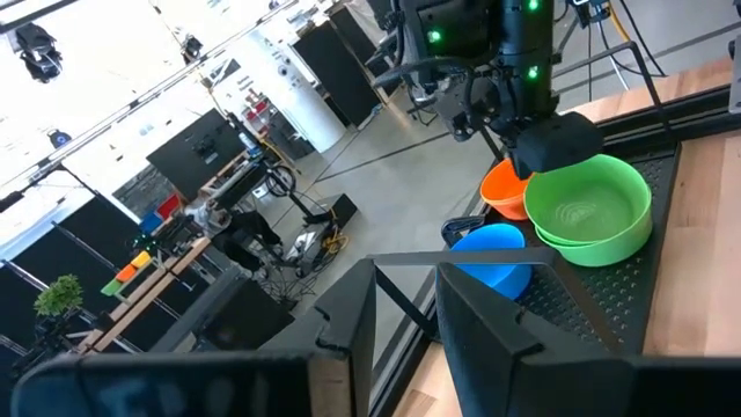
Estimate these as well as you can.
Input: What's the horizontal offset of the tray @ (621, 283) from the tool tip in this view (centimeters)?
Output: 23.8 to the right
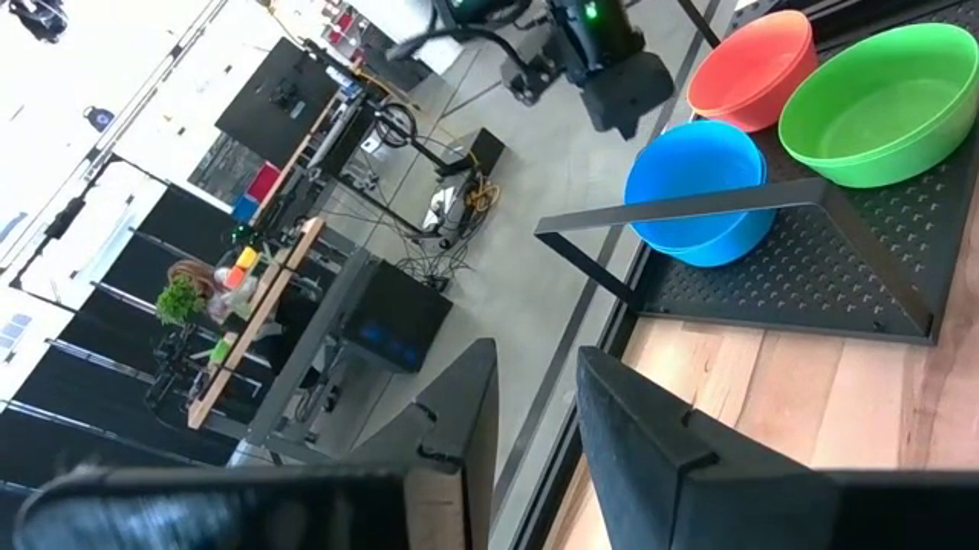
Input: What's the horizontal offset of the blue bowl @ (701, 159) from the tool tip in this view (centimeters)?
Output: 18.5 to the right
